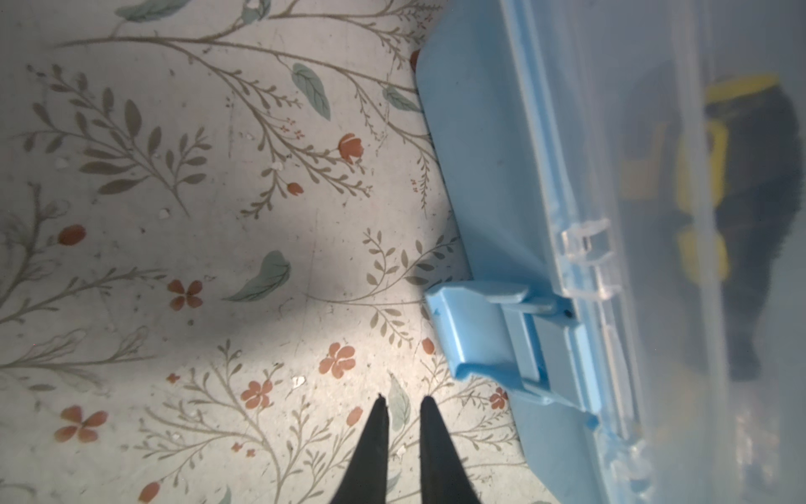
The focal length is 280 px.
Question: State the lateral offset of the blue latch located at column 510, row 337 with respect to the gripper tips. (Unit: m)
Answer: right 0.044 meters

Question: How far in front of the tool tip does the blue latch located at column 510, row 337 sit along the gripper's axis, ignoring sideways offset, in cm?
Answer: around 2.6 centimeters

